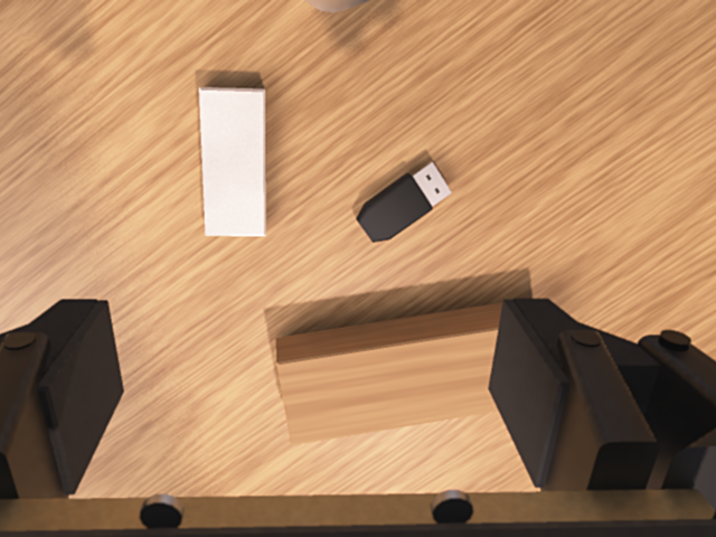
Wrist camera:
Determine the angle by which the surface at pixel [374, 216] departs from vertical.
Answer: 84 degrees
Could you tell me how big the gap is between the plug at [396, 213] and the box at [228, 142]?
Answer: 3.4cm
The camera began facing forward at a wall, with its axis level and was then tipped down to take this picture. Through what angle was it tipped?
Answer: 68 degrees
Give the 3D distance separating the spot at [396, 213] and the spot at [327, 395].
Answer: 7.4cm
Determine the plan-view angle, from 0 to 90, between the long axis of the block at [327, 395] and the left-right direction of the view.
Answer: 6 degrees
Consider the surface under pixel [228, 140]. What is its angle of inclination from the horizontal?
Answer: 0 degrees
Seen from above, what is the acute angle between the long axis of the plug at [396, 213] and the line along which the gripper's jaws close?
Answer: 36 degrees
